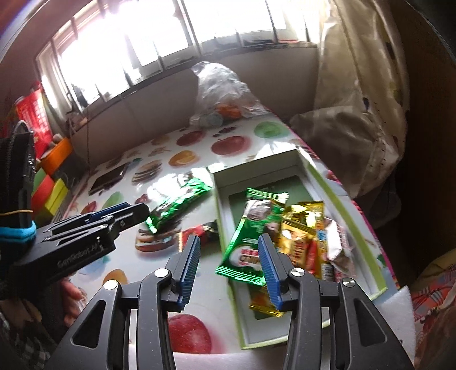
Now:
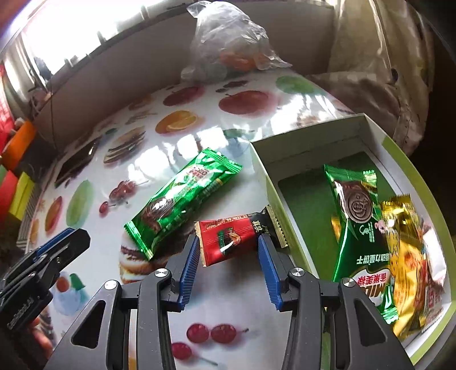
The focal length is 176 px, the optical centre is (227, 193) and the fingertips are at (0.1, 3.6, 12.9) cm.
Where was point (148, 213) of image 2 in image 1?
[157, 210]
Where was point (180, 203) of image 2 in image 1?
[174, 205]
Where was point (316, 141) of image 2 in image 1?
[261, 169]
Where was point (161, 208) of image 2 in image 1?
[163, 207]
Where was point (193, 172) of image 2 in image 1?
[184, 189]
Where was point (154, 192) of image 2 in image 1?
[163, 201]
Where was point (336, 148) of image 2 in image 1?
[276, 174]
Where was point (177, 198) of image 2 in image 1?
[173, 202]
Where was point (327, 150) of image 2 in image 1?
[270, 176]
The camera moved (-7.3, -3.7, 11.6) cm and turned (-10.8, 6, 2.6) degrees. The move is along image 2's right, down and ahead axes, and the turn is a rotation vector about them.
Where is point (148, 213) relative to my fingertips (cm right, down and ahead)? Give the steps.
In image 1: (157, 210)
Lens distortion: small
Without the rotation = (157, 210) rotated by (10.8, -6, -2.6) degrees = (135, 180)
Shift in y = 180 - 213 = -33 px
Pixels from centre = 180 - 193 = -13 px
Depth = (focal length * move down - pixels from centre * move ahead) / shift = (176 * (-3.7) - (-13) * 11.6) / (-33) = (-651.2 - (-150.8)) / (-33) = -500.4 / (-33) = 15.2 cm
Right of the camera: about -7.4 cm
Down from the camera: about 1.9 cm
Offset = (right, down, depth) - fingertips = (-7.4, 1.9, 15.2) - (0.1, 3.6, 12.9) = (-7.5, -1.7, 2.3) cm
Between the fingers? no
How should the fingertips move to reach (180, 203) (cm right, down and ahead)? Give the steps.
In image 1: (174, 205)
Lens distortion: small
Without the rotation = (174, 205) rotated by (10.8, -6, -2.6) degrees = (153, 174)
Shift in y = 174 - 203 = -29 px
Pixels from centre = 174 - 193 = -19 px
Depth = (focal length * move down - pixels from centre * move ahead) / shift = (176 * (-3.7) - (-19) * 11.6) / (-29) = (-651.2 - (-220.4)) / (-29) = -430.8 / (-29) = 14.9 cm
Right of the camera = (x - centre x) * depth / focal length = (180 - 227) * 14.9 / 176 = -4.0 cm
Down from the camera = (y - centre y) * depth / focal length = (203 - 193) * 14.9 / 176 = 0.8 cm
Offset = (right, down, depth) - fingertips = (-4.0, 0.8, 14.9) - (0.1, 3.6, 12.9) = (-4.1, -2.8, 2.0) cm
Between the fingers? no
